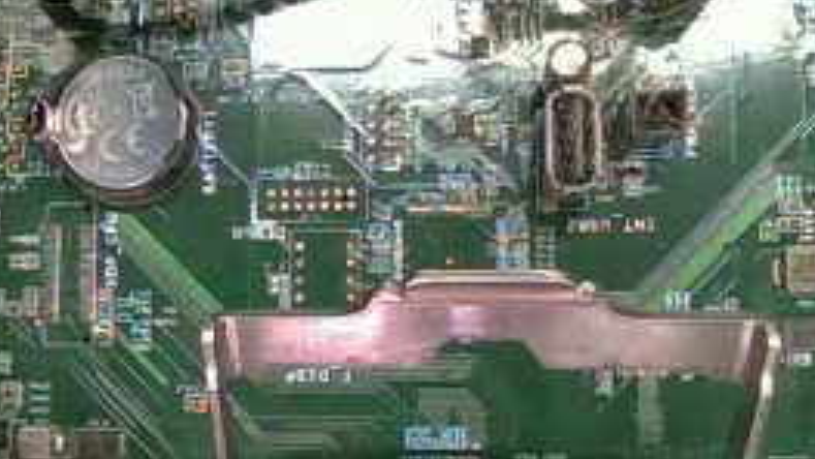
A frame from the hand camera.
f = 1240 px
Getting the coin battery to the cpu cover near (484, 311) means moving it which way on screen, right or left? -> right
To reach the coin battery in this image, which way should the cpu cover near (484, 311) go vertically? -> up
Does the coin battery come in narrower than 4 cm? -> yep
